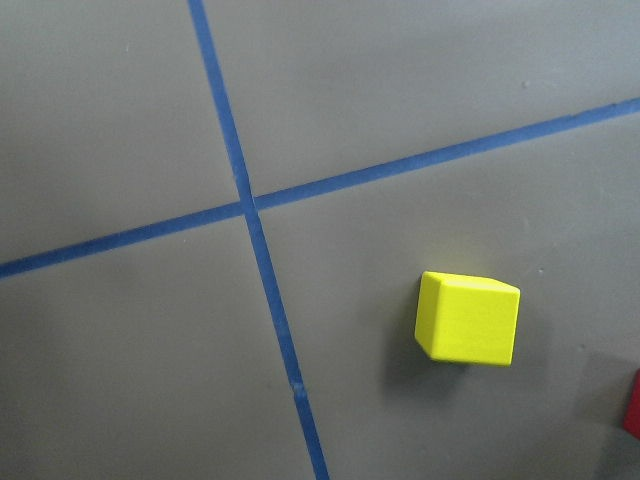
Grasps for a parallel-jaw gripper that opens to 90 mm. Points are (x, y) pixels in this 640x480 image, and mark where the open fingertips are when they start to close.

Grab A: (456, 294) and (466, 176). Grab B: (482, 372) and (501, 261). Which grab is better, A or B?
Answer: B

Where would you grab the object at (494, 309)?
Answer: [[452, 372], [469, 252]]

